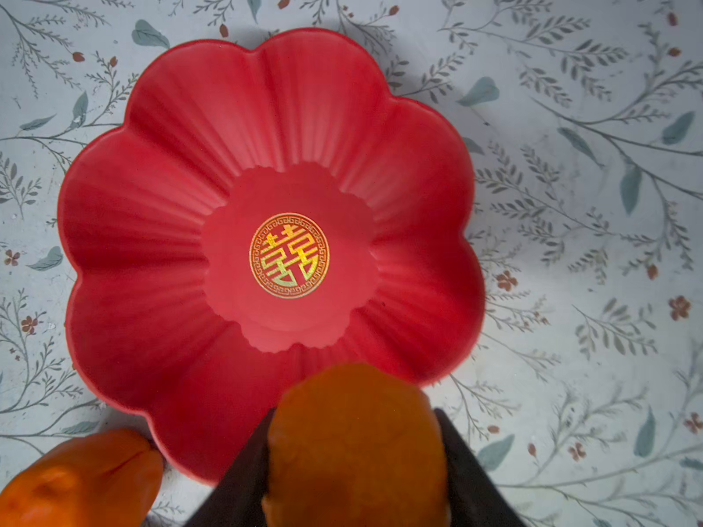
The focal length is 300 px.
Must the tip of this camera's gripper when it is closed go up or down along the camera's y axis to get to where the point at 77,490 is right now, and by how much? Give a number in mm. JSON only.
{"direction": "down", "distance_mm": 69}

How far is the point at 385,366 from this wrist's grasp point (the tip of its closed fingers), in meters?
0.097

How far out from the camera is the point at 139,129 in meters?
0.183

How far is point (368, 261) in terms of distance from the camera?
21.8 centimetres

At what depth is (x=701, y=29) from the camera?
21.2 cm

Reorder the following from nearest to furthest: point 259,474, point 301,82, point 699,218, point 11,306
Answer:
point 259,474, point 301,82, point 699,218, point 11,306

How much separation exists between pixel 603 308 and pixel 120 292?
1.102ft

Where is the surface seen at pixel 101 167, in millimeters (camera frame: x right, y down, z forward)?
(-152, -55, 183)

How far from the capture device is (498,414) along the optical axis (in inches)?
8.57

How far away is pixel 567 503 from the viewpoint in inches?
8.48

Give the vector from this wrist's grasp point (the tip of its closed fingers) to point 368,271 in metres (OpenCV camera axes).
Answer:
(0.011, -0.043, 0.123)

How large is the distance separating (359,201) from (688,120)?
252 mm

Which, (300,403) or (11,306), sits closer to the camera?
(300,403)

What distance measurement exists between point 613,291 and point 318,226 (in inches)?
8.79

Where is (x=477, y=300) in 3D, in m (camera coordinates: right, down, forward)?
(0.072, 0.020, 0.169)

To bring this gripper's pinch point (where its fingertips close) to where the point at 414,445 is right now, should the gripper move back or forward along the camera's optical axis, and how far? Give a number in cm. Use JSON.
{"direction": "back", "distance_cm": 2.2}

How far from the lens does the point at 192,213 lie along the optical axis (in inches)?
8.62

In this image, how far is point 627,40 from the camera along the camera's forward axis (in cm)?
21.4

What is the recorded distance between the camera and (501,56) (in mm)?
218

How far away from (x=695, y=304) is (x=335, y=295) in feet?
0.869

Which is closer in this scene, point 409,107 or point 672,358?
point 409,107

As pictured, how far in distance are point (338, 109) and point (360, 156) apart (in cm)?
3.2

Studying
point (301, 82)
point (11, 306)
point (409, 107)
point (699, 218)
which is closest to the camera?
point (409, 107)

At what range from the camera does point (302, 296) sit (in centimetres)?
22.1

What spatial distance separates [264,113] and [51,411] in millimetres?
264

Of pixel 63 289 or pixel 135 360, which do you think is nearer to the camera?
pixel 135 360

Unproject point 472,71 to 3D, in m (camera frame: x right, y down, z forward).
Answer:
(0.091, -0.136, 0.219)
